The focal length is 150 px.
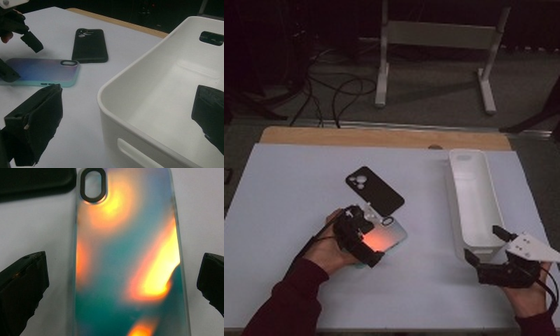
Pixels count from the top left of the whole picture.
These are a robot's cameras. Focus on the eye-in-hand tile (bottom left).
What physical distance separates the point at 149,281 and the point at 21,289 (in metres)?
0.074

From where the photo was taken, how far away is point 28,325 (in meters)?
0.104

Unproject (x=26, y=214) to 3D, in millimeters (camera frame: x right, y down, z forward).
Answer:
(-69, -30, 121)

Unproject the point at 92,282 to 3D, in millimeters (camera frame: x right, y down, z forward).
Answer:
(-13, 20, 102)

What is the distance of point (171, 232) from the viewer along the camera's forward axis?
109 millimetres

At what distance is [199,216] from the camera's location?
12.2cm

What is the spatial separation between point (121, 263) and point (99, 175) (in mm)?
70

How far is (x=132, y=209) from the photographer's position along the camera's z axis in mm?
112

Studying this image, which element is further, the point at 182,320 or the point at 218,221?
the point at 218,221

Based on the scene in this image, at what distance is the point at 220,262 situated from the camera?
0.072 meters

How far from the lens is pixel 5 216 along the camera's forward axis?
120 mm

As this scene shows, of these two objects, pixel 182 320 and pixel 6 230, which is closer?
pixel 182 320

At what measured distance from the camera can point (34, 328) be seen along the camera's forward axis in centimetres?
10.3

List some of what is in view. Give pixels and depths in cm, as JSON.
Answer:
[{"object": "iridescent phone case", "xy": [128, 262], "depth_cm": 10.4}]

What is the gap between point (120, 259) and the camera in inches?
4.12

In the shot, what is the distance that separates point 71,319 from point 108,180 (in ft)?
0.346
